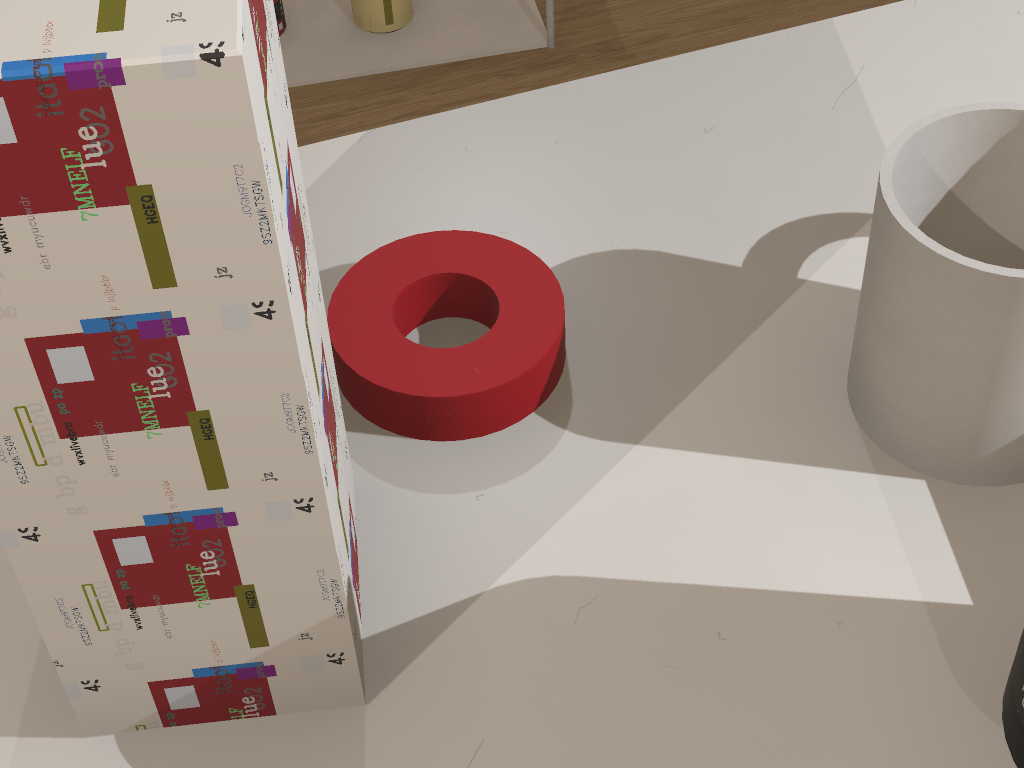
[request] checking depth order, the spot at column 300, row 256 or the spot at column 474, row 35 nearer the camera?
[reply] The spot at column 300, row 256.
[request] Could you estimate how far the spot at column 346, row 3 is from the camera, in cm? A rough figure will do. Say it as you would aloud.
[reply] Two hundred twenty-six centimetres.
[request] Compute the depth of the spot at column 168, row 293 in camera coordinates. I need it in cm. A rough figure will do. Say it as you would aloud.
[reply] Thirty-two centimetres.
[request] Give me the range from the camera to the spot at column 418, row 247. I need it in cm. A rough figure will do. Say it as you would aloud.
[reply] Fifty-one centimetres.
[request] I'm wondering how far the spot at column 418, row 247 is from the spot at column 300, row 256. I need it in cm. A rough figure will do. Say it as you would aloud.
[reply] Fifteen centimetres.
